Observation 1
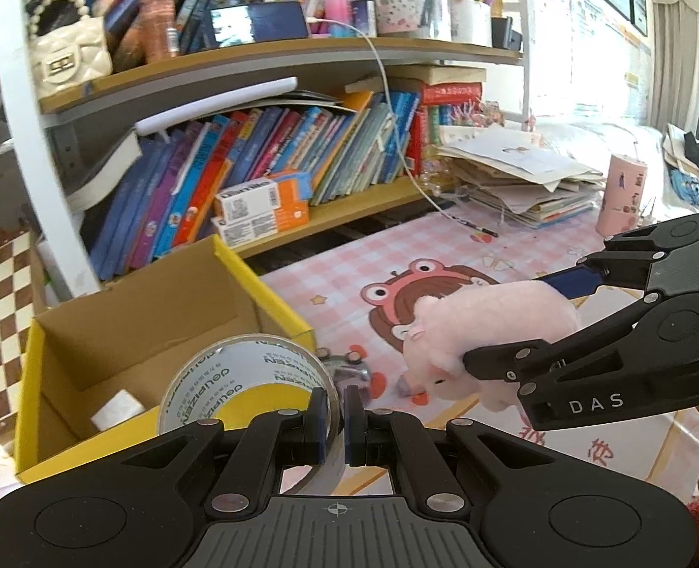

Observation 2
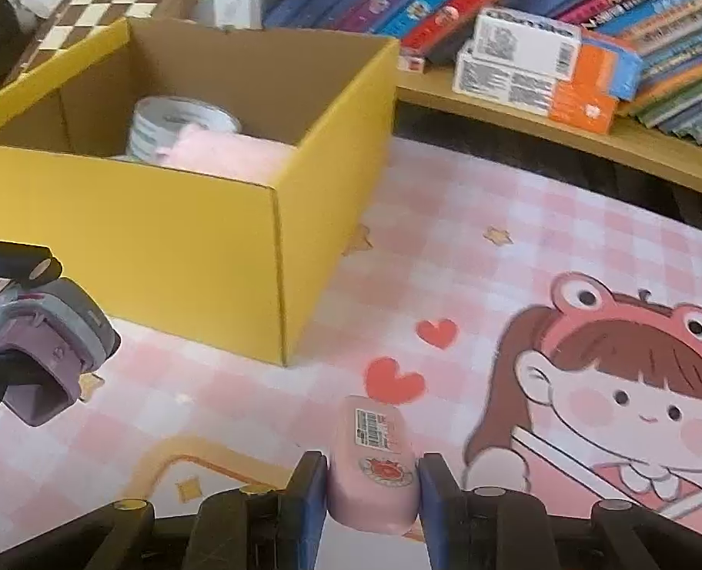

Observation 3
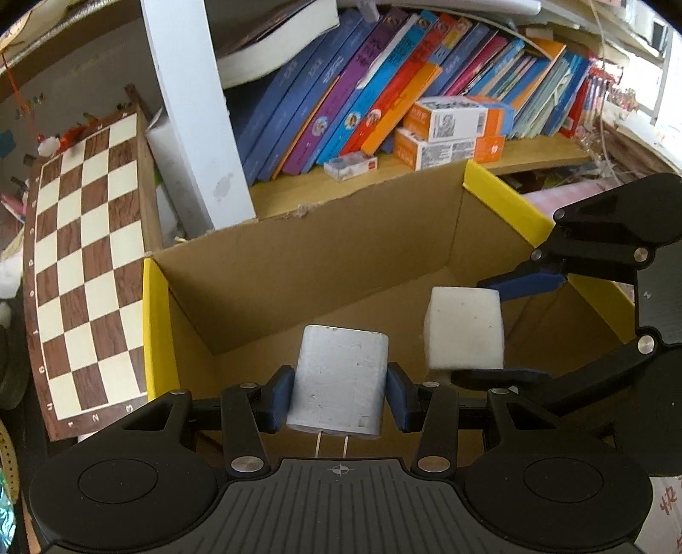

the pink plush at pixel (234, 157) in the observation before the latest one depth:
30.7 cm
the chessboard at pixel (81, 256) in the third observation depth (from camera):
18.8 cm
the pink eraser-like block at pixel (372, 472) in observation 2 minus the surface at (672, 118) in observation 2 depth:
-33.6 cm
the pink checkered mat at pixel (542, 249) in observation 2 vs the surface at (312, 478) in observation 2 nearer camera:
The surface at (312, 478) in observation 2
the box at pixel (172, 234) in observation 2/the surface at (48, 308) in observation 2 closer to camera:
The surface at (48, 308) in observation 2
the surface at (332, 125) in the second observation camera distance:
28.9 cm
